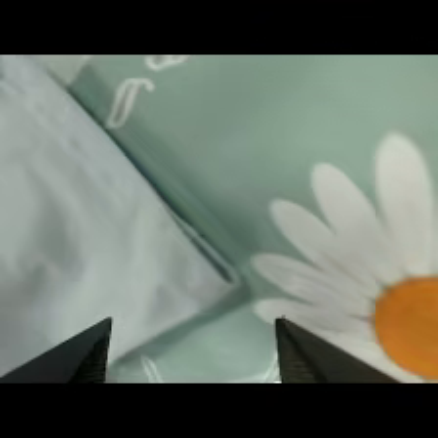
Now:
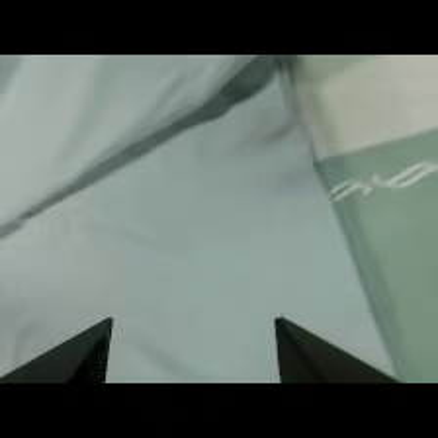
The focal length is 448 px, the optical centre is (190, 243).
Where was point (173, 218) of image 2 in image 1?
out of view
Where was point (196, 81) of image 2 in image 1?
out of view
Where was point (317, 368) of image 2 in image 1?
on the gripper
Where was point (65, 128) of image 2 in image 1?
out of view
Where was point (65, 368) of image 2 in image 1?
on the gripper
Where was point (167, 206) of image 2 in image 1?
out of view
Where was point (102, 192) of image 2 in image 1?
out of view
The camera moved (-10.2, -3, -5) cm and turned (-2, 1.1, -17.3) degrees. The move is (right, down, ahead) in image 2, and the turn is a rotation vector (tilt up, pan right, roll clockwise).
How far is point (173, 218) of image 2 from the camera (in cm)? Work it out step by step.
In image 1: out of view, so can't triangulate
Depth ≈ 30.9 cm
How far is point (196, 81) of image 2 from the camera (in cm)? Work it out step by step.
In image 1: out of view, so can't triangulate
Depth ≈ 26.5 cm
